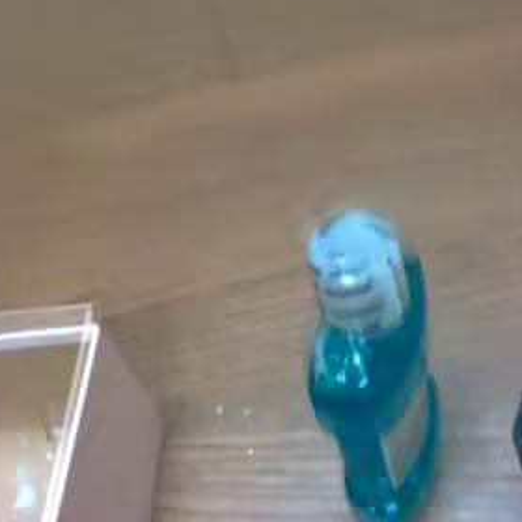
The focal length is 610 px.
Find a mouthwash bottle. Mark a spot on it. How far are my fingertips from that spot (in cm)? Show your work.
Where the fingertips would meet: pixel (218, 406), depth ≈ 9.5 cm
Mouthwash bottle: pixel (371, 388), depth ≈ 20.4 cm
Ahead = object depth - fingertip depth = 20.4 - 9.5 = 10.9 cm
Right of the fingertips ≈ 5.1 cm
Down from the fingertips ≈ 3.4 cm
Total distance = √(ahead² + right² + down²) = √(10.9² + 5.1² + 3.4²) = 12.5 cm
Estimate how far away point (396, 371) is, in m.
0.21
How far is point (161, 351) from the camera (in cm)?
39.5
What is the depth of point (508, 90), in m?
0.48
